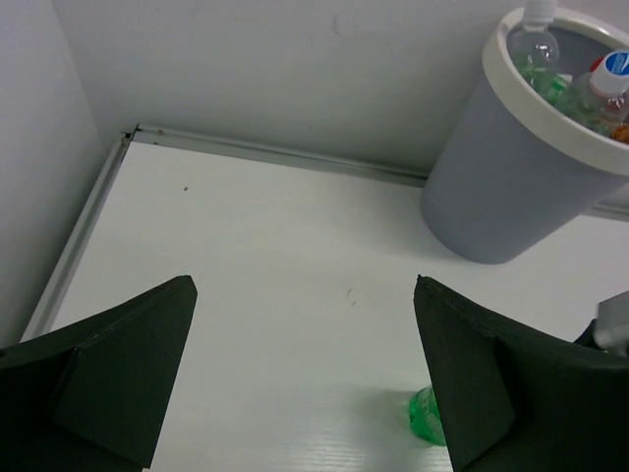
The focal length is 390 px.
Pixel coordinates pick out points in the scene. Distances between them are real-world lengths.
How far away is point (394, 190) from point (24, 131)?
21.32 inches

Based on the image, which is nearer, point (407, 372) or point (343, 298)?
point (407, 372)

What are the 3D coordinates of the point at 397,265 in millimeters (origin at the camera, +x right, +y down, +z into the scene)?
(117, 42, 572)

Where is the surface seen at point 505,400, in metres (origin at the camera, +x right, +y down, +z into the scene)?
(0.038, 0.033, 0.077)

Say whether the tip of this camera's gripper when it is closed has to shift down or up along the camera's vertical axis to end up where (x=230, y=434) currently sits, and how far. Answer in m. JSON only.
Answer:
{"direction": "down", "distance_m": 0.193}

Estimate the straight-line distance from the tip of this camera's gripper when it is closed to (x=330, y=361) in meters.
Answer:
0.352

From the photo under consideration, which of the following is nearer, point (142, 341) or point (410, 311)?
point (142, 341)

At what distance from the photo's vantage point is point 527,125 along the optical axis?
0.390m

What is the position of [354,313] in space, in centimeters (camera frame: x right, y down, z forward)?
(4.8, 10.2, 51.5)

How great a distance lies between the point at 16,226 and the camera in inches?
20.03

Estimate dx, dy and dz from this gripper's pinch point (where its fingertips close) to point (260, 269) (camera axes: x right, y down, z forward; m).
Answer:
(-0.071, 0.027, 0.374)

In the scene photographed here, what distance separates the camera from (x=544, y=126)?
14.93 inches

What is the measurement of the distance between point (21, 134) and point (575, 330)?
82.1cm

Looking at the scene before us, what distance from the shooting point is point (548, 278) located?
61.5 centimetres

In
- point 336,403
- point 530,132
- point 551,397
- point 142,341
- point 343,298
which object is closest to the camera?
point 551,397

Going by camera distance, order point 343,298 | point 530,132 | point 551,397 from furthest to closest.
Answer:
1. point 343,298
2. point 530,132
3. point 551,397

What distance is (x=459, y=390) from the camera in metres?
0.103

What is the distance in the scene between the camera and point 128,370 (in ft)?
0.323

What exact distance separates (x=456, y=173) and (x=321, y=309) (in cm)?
25.8

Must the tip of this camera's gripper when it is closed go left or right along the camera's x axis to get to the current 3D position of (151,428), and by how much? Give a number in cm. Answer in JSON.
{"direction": "left", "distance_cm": 4.2}

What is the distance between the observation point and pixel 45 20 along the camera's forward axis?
512mm

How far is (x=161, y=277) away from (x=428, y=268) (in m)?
0.375

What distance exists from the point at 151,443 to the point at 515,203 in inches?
18.73

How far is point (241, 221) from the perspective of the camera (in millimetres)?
560

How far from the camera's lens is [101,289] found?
466 mm

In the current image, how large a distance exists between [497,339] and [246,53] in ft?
1.901

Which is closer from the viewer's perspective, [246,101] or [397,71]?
[397,71]
